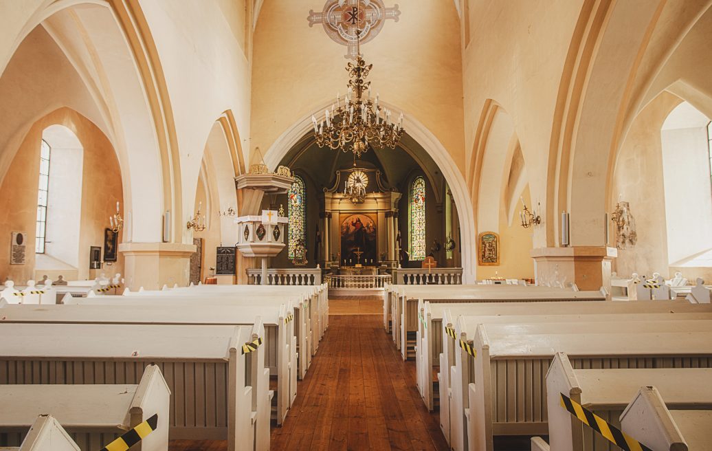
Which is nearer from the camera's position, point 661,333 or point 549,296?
point 661,333

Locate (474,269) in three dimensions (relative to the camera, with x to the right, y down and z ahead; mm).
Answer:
(2876, 1075, 11016)

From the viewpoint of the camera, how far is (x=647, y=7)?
16.3 ft

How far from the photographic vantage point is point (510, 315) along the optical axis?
295 centimetres

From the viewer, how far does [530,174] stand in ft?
23.7

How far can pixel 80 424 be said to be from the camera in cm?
126

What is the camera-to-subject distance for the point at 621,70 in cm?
570

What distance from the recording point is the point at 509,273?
1098 cm

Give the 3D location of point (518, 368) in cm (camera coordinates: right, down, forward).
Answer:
(80, 70, 223)

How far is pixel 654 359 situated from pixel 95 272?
444 inches

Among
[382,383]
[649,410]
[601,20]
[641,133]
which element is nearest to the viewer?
[649,410]

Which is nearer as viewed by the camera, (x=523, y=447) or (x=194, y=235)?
(x=523, y=447)

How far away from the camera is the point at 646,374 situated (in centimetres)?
155

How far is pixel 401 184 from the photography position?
63.2ft

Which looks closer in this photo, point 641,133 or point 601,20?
point 601,20

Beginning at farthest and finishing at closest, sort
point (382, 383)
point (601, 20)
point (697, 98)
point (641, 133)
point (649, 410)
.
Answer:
1. point (641, 133)
2. point (697, 98)
3. point (601, 20)
4. point (382, 383)
5. point (649, 410)

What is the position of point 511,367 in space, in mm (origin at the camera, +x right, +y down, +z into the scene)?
(763, 695, 2225)

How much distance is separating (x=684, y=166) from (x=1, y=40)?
12.3 meters

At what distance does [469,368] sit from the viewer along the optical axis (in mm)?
2568

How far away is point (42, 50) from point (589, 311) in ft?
29.8

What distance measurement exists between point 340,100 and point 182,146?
5.13 meters

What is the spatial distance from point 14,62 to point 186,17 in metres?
3.18

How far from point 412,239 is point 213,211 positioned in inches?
371
